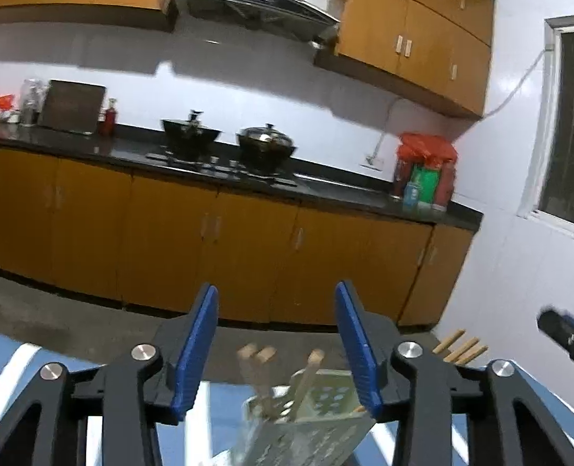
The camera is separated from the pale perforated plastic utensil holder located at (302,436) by 26.9 cm.
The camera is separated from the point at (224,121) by 182.9 cm.
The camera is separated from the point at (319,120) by 196.2 cm.
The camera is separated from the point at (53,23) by 133.4 cm.
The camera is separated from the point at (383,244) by 167.8 cm.
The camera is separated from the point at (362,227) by 161.5 cm.
